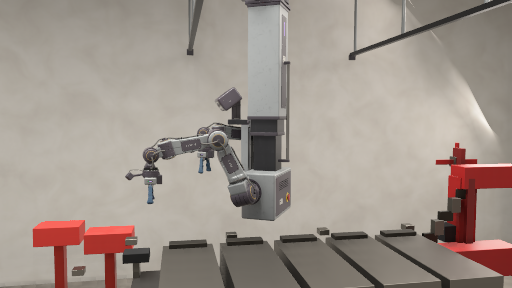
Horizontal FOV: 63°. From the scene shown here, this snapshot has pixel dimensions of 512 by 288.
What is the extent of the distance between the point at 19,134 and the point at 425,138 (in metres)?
4.503

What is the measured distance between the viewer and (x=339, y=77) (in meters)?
4.792

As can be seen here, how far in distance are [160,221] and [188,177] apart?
0.561 metres

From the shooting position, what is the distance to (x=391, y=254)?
1.275 meters

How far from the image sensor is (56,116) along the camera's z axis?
4.259 meters

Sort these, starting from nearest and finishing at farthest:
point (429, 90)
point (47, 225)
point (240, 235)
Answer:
1. point (47, 225)
2. point (240, 235)
3. point (429, 90)

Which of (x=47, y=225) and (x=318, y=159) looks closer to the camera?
(x=47, y=225)

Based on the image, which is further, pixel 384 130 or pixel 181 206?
pixel 384 130

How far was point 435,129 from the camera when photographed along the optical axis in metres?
5.059

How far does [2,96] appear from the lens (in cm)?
415.5

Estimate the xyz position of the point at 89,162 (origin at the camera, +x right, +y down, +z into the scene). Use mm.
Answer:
(-1732, 192, 4347)

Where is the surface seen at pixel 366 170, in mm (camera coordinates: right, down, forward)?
(1303, 312, 4927)

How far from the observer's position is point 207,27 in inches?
176.44

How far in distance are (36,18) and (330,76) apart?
3.135m

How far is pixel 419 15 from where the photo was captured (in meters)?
4.926

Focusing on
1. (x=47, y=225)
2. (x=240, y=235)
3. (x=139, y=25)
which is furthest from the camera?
(x=240, y=235)

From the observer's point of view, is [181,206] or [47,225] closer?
[47,225]

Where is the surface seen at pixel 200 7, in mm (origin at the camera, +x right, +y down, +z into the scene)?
(-347, -854, 2615)

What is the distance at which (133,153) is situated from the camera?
14.511 ft

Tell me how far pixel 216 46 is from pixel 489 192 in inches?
150.51

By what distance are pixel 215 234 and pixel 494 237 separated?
3548 mm

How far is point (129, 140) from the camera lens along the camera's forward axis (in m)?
4.407

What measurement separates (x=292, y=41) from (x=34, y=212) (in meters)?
3.272
